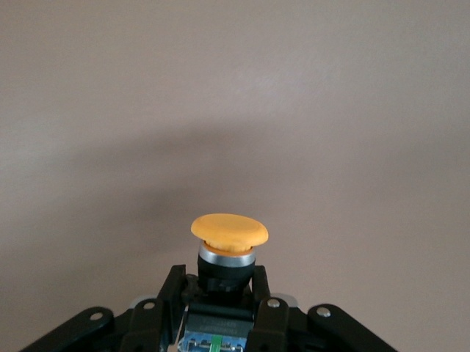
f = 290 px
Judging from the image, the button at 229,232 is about 1.5 inches long.
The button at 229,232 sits 5.4 inches from the camera.
